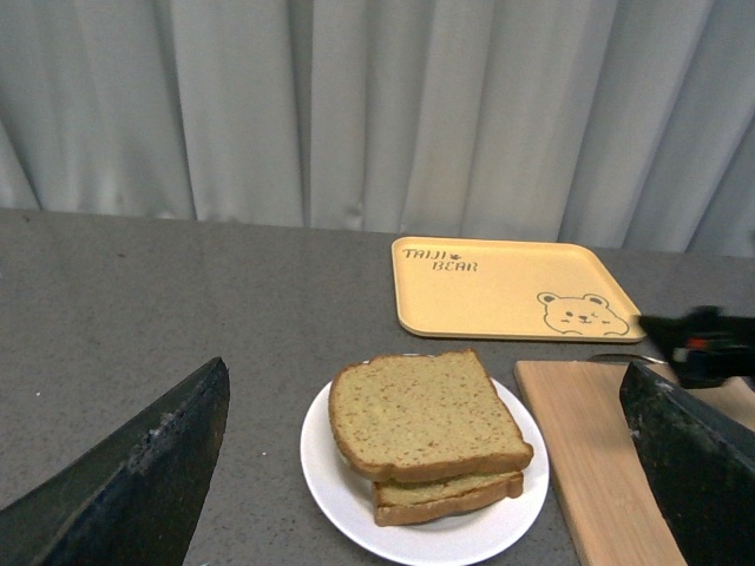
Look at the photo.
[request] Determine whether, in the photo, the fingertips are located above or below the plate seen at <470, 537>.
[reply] Above
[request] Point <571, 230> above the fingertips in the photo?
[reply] Yes
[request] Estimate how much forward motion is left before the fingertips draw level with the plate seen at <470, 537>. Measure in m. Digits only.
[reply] 0.116
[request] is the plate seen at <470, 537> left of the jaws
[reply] No
